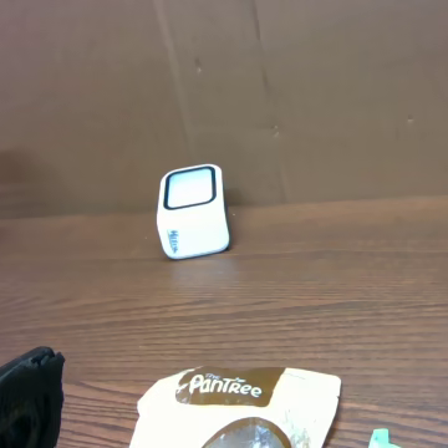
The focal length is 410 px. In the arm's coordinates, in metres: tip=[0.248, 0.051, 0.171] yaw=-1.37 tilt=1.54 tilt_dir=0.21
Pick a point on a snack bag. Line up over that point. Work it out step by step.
Snack bag: pixel (210, 408)
Spot straight below the gripper: below the picture
Offset right in the picture ≈ -0.068 m
Offset up in the picture ≈ 0.116 m
Picture right, in the arm's axes = (cos(yaw), sin(yaw)) = (cos(-1.37), sin(-1.37)) = (0.199, -0.980)
Picture up, in the arm's axes = (-sin(yaw), cos(yaw)) = (0.980, 0.199)
Move = offset right · picture right + offset up · picture up = -0.068 · (0.199, -0.980) + 0.116 · (0.980, 0.199) = (0.100, 0.090) m
New position = tip + move = (0.248, 0.051) + (0.100, 0.090) = (0.348, 0.141) m
Length of the move = √(0.100² + 0.090²) = 0.135 m
Lined up to begin with (within 0.02 m)? 0.135 ≥ 0.02, so no
